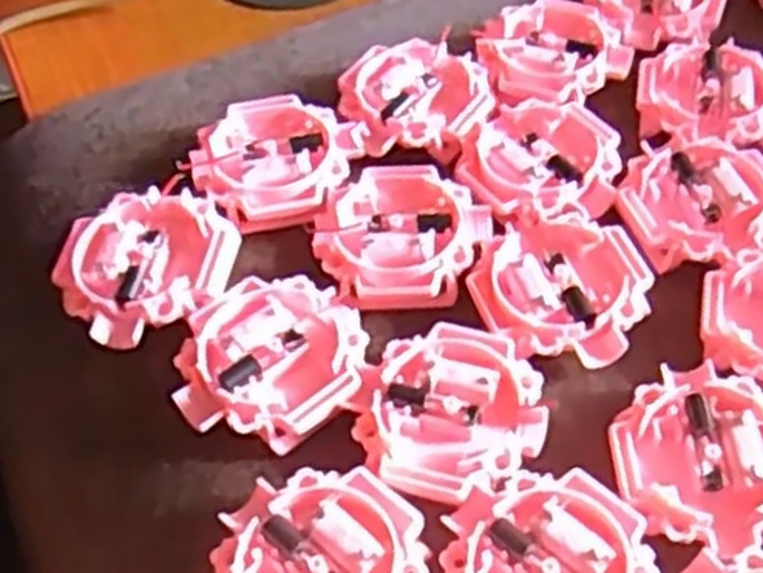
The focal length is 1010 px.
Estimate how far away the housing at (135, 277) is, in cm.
31.9
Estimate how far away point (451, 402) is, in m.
0.277
